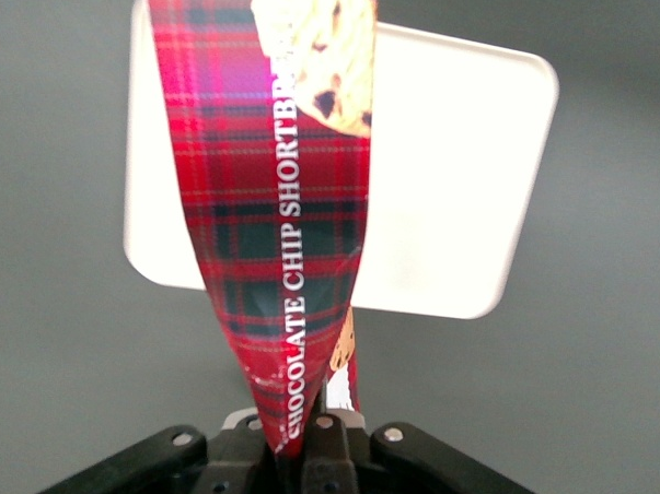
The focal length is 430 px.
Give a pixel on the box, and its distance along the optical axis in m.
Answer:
(276, 198), 0.086 m

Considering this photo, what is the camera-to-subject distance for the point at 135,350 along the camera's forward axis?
17.10 inches

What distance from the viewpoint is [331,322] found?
98 mm

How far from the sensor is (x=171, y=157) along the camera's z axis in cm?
38.5

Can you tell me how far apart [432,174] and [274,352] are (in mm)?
350

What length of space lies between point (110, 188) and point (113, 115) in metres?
0.07

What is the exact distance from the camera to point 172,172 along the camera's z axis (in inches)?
15.24

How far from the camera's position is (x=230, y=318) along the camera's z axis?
3.67 inches

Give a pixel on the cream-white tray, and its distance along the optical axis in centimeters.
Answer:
(446, 176), 41.5 centimeters

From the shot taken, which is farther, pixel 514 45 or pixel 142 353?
pixel 142 353

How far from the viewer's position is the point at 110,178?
0.39m

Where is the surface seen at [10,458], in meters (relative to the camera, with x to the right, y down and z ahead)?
(-0.348, 0.231, 0.459)

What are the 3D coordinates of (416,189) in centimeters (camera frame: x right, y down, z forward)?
(8.5, -5.6, 41.6)

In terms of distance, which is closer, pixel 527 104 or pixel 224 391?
pixel 527 104

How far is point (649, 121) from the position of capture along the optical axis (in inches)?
16.27

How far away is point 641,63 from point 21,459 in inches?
29.50

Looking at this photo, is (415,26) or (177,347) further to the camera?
(177,347)

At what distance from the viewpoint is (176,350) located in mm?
438

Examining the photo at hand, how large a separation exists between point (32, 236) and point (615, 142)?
56.9 centimetres
